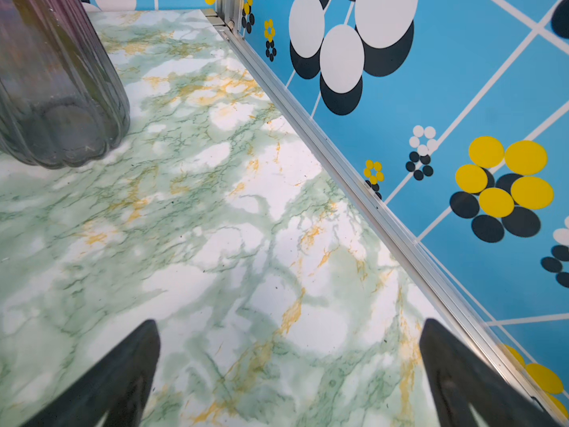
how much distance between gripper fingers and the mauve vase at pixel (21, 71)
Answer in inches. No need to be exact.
9in

